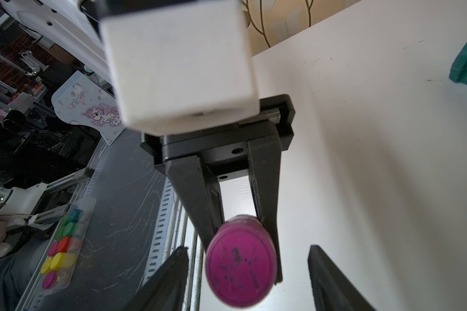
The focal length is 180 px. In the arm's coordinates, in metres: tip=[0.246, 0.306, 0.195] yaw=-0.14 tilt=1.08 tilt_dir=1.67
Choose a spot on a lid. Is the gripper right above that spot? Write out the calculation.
Lid: at (241, 272)
Going straight down, the gripper lands at: (245, 258)
Error right in the image ≈ 0.003 m
Error up in the image ≈ -0.007 m
Image right, in the arm's axes = (cos(yaw), sin(yaw)) = (cos(-0.14), sin(-0.14)) = (0.990, -0.140)
Image up, in the arm's axes = (-sin(yaw), cos(yaw)) = (0.140, 0.990)
Move = error right × image right + error up × image up = 0.003 × (0.990, -0.140) + (-0.007) × (0.140, 0.990) = (0.002, -0.007) m
Goal = tip + move = (0.246, 0.306) + (0.002, -0.007) = (0.248, 0.299) m
Length of the move = √(0.002² + (-0.007)²) = 0.007 m
Lined up (within 0.02 m)? 0.007 < 0.02, so yes
